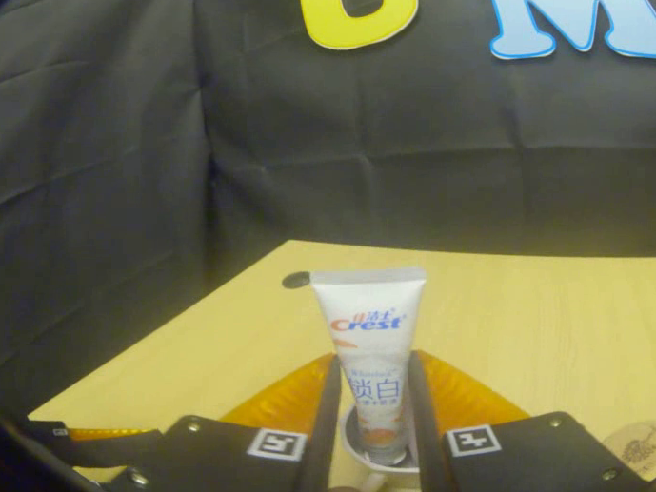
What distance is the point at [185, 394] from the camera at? Its depth is about 268 mm.
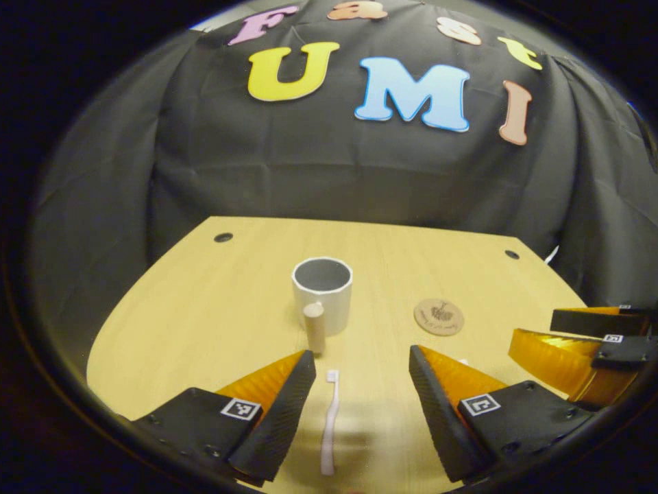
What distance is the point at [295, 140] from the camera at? Its depth is about 601 mm.
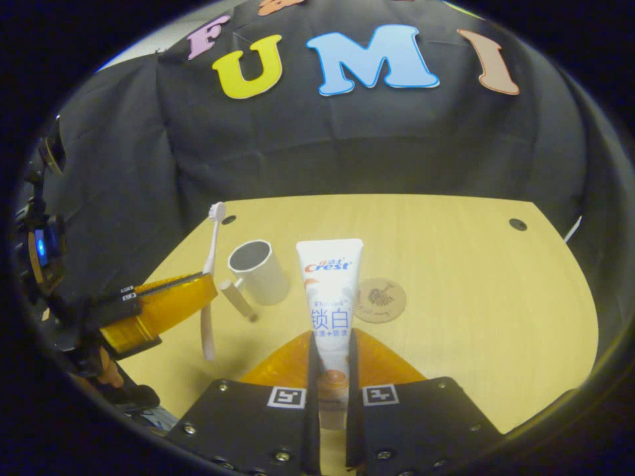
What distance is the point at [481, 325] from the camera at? Its depth is about 213 mm.
